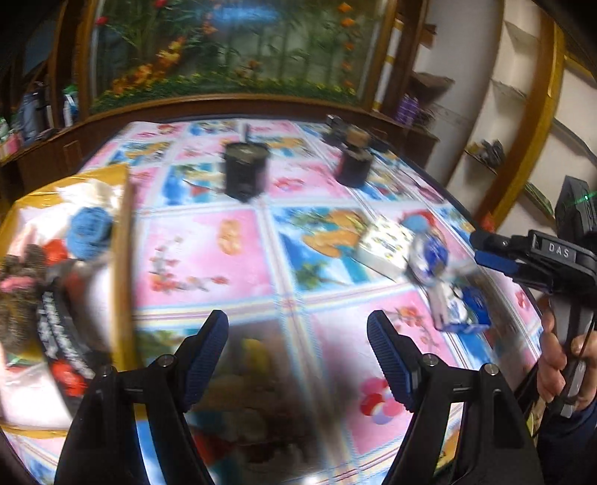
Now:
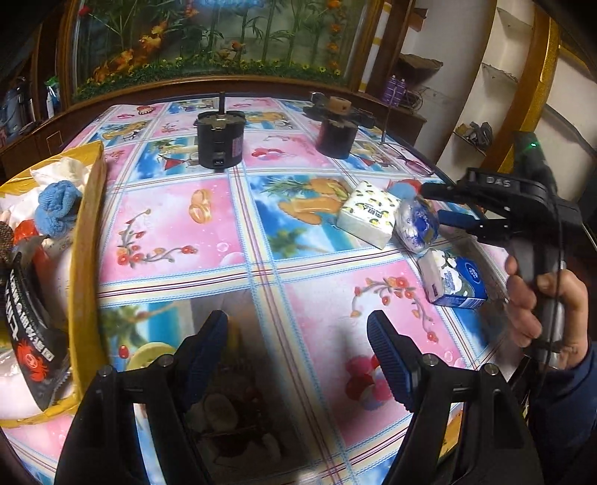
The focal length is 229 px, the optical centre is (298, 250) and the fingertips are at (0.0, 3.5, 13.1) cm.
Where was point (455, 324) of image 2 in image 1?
[459, 349]
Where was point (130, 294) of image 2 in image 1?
[166, 320]
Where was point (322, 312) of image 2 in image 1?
[342, 339]
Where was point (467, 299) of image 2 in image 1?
[471, 326]
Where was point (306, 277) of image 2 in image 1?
[328, 308]
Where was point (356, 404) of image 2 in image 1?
[368, 419]
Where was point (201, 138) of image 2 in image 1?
[228, 169]
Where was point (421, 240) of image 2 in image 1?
[431, 272]
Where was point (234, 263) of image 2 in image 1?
[264, 295]
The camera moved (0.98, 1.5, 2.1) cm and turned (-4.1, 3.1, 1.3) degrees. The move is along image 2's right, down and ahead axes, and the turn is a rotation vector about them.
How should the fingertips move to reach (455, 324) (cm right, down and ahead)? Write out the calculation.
Same point in image 1: (459, 349)
Lens distortion: too large to triangulate
Estimated depth ≈ 17.0 cm
Right of the camera ≈ 14.7 cm
Down from the camera ≈ 6.9 cm
From the fingertips = (right, down, depth) − fingertips = (14.7, 6.9, 17.0) − (0.0, 3.5, 13.1) = (14.7, 3.4, 3.9) cm
Would the fingertips close on that exact spot? no
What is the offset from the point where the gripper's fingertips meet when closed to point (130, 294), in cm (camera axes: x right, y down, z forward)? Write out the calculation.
Same point in image 1: (166, 320)
Lens distortion: too large to triangulate
Estimated depth ≈ 13.2 cm
Right of the camera ≈ -12.3 cm
Down from the camera ≈ 3.2 cm
From the fingertips = (right, down, depth) − fingertips = (-12.3, 3.2, 13.2) − (0.0, 3.5, 13.1) = (-12.3, -0.3, 0.1) cm
Would the fingertips close on that exact spot? no
